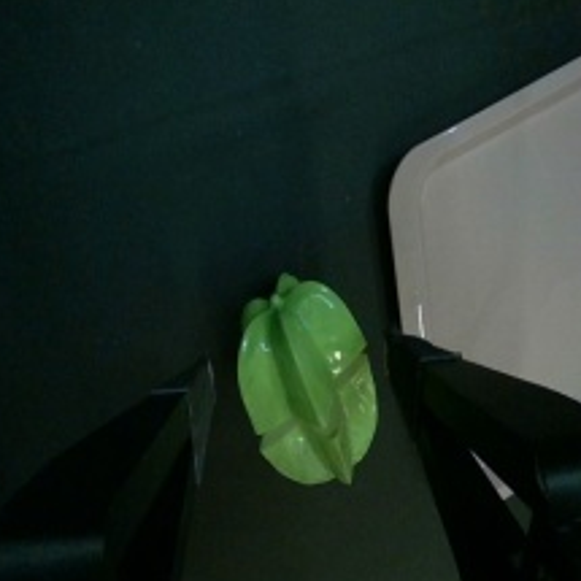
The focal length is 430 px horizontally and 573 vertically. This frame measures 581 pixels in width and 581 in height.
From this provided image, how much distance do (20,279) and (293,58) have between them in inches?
4.91

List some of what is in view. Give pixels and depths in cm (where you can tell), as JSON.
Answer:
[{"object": "starfruit", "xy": [309, 382]}, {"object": "plate", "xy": [539, 239], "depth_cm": 20.0}]

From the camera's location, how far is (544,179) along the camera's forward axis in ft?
0.637

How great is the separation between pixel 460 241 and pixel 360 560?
13.4 centimetres

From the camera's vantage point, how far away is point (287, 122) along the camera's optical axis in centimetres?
17.1

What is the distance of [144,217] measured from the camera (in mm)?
170

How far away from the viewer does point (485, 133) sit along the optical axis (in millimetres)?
183

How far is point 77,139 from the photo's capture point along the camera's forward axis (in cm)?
16.0

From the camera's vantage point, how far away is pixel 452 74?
0.178 metres

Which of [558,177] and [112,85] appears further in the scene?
[558,177]

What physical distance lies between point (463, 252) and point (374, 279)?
0.144ft

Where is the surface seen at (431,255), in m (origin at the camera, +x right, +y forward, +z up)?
(0.064, 0.192, 0.012)

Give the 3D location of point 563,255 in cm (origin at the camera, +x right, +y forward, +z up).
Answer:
(13.5, 20.4, 1.3)

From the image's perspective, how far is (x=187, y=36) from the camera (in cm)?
15.9

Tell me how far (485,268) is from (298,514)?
0.418 ft

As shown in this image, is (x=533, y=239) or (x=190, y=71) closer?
(x=190, y=71)

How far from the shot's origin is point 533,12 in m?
0.178
